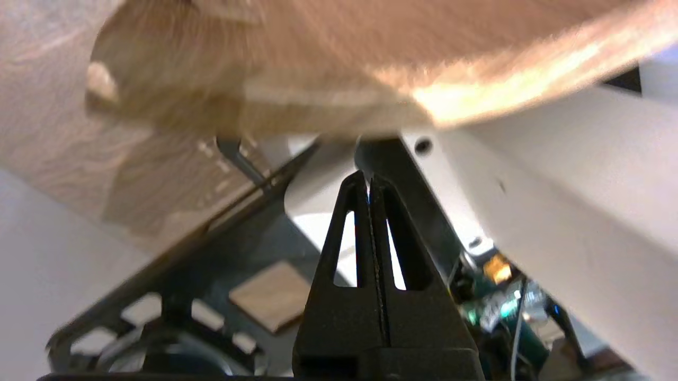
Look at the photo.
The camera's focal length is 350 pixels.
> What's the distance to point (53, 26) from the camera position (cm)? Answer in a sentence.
The depth of point (53, 26) is 53.2 cm.
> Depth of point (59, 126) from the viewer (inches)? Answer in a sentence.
From the viewpoint of this photo, point (59, 126) is 24.5 in away.
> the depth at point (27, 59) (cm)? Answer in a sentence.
The distance between the lens and point (27, 59) is 54.7 cm.
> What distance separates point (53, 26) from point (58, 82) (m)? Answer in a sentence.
Point (53, 26) and point (58, 82) are 0.092 m apart.
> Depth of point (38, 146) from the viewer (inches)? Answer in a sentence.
Measured from the camera, point (38, 146) is 25.0 in away.
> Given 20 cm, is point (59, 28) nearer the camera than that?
no
